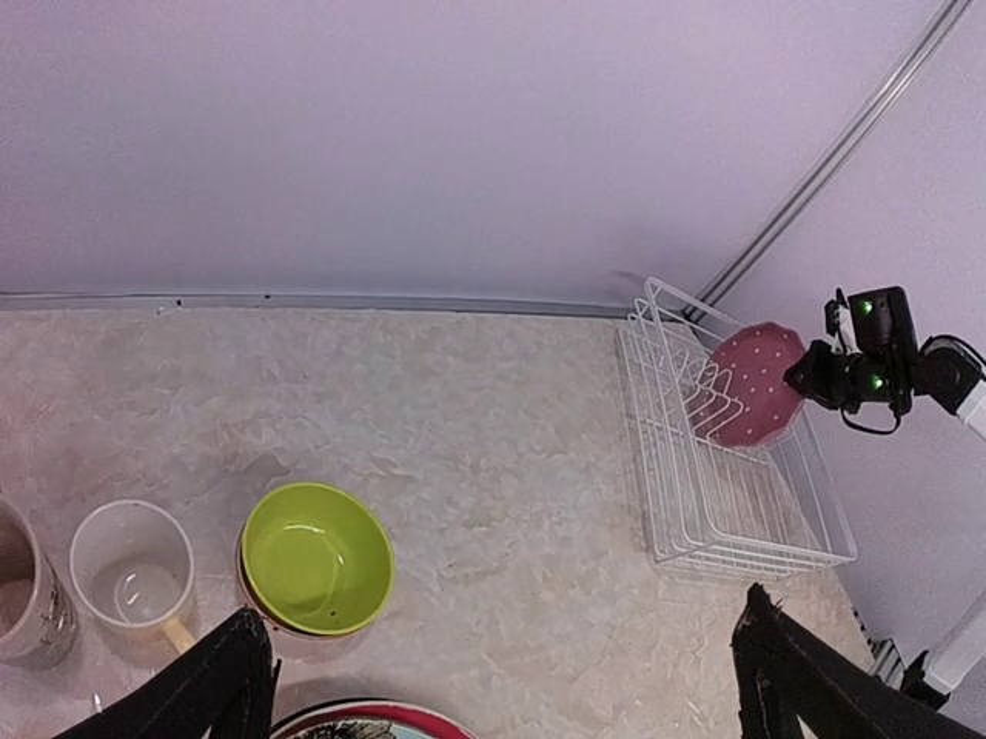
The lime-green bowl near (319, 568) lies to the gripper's left.
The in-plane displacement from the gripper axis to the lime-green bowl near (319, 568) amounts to 133 mm left and 217 mm down.
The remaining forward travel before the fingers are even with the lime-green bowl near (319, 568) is 215 mm.
